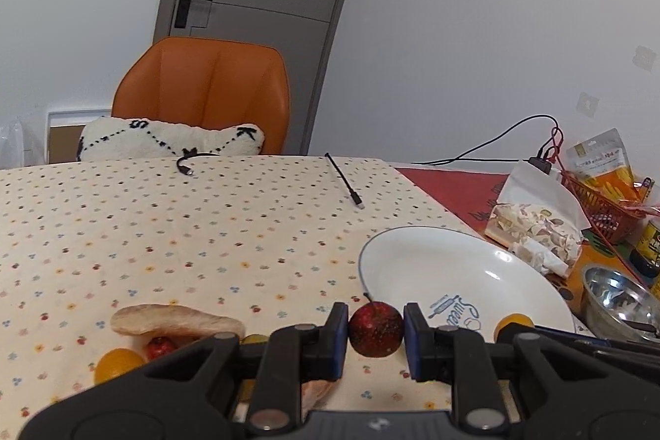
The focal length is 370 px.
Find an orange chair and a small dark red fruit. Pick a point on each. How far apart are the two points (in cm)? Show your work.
Orange chair: pixel (204, 92), depth ≈ 84.3 cm
Small dark red fruit: pixel (376, 329), depth ≈ 13.7 cm
Offset in the image plane ≈ 59.7 cm
Depth offset = 84.3 - 13.7 = 70.6 cm
Straight-line distance = √(offset in the image plane² + depth offset²) = √(59.7² + 70.6²) = 92.5 cm
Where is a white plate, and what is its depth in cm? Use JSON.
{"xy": [432, 260], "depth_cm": 37.9}
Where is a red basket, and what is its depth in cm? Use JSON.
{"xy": [605, 205], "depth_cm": 67.4}
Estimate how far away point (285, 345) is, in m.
0.092
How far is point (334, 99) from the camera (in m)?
1.738
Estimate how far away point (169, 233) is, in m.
0.324
